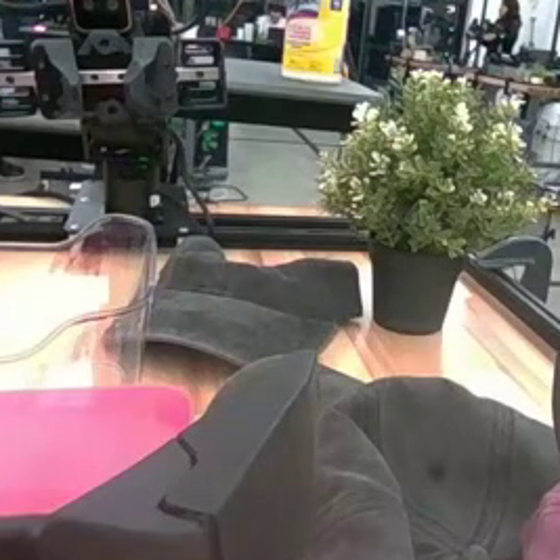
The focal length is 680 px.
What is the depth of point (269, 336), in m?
0.511
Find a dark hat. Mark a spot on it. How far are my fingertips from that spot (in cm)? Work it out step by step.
Where the fingertips would meet: pixel (447, 379), depth ≈ 10.9 cm
Dark hat: pixel (242, 311), depth ≈ 51.9 cm
Ahead = object depth - fingertip depth = 51.9 - 10.9 = 41.0 cm
Right of the fingertips ≈ -11.7 cm
Down from the fingertips ≈ 1.8 cm
Straight-line distance = sqrt(ahead^2 + right^2 + down^2) = sqrt(41.0^2 + (-11.7)^2 + 1.8^2) = 42.7 cm
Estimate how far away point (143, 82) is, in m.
0.507
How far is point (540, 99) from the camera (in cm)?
463.1
